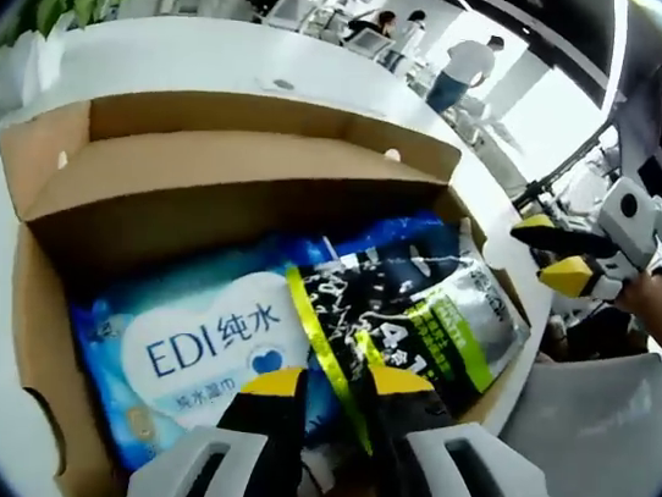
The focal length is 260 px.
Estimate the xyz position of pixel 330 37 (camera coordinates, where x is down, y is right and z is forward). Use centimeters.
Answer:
(-269.3, -2.8, 248.7)

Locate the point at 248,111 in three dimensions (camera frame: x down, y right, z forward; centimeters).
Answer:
(-13.3, -8.1, 21.8)

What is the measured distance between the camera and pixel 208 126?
203mm

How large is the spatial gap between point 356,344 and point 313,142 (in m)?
0.201

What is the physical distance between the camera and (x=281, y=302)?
0.139m

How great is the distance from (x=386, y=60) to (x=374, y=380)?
12.365 feet

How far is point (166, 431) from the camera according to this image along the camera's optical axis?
0.265ft

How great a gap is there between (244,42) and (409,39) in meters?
3.231

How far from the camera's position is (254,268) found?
0.471ft

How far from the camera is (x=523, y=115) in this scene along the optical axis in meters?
3.208

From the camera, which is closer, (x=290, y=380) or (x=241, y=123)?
(x=290, y=380)

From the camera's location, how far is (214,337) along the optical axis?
11.7 cm

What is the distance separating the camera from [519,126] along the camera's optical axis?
333.2 centimetres

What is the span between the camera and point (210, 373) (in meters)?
0.108

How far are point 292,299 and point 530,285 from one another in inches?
21.54

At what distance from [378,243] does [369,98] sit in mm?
500

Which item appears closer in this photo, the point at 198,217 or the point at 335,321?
the point at 198,217

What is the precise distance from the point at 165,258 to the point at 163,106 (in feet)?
0.483

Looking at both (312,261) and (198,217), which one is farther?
(312,261)

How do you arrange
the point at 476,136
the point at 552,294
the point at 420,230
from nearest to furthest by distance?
1. the point at 420,230
2. the point at 552,294
3. the point at 476,136

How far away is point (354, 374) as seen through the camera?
11.8 centimetres

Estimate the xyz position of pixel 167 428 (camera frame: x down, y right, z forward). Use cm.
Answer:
(8.5, -7.9, 8.3)

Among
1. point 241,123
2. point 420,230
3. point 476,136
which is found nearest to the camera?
point 420,230
